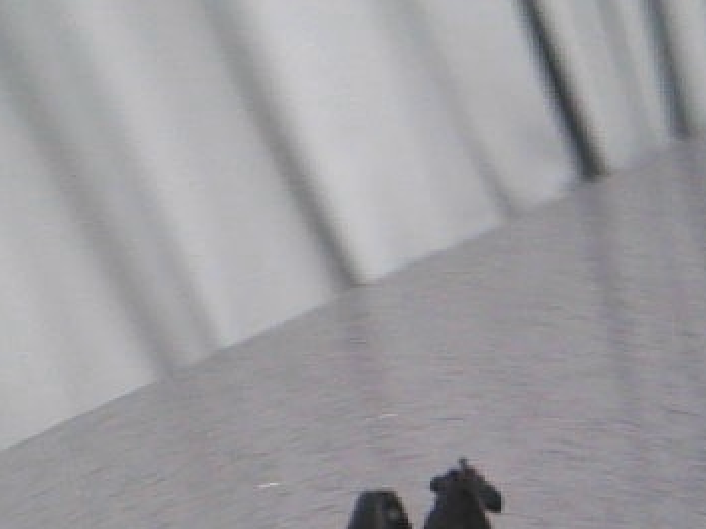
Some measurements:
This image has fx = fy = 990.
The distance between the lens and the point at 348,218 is 70 cm.
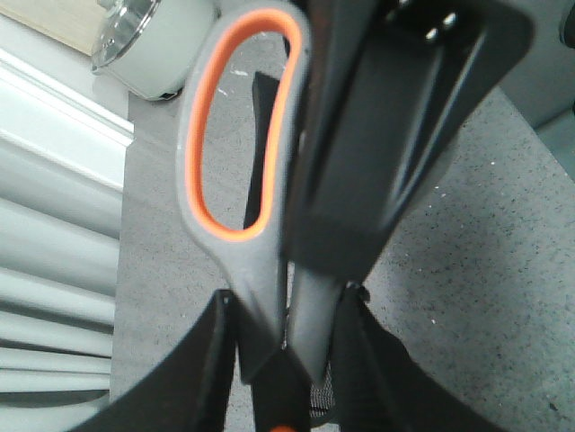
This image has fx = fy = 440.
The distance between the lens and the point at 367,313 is 10 cm.
